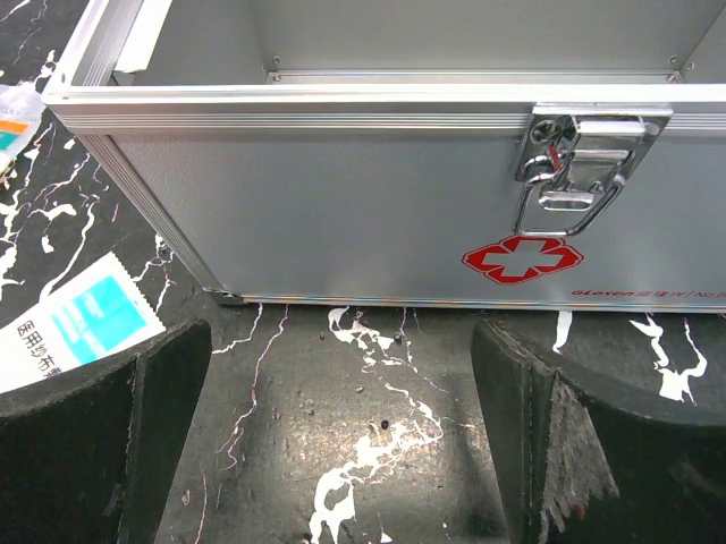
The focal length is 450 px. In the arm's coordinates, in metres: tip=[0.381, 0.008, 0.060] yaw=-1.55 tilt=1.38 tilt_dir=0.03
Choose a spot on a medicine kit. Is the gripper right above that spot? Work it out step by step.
Medicine kit: pixel (339, 214)
Where the gripper would land: (349, 369)
Gap right in the picture ≈ 0.002 m
Gap up in the picture ≈ 0.025 m
Picture right, in the arm's axes = (cos(yaw), sin(yaw)) = (cos(-1.55), sin(-1.55)) = (0.021, -1.000)
Picture up, in the arm's axes = (-sin(yaw), cos(yaw)) = (1.000, 0.021)
Move = gap right · picture right + gap up · picture up = 0.002 · (0.021, -1.000) + 0.025 · (1.000, 0.021) = (0.025, -0.001) m
Target = tip + move = (0.381, 0.008) + (0.025, -0.001) = (0.406, 0.007) m
Distance to move = √(0.025² + (-0.001)²) = 0.025 m
Lined up (within 0.02 m)? 0.025 ≥ 0.02, so no
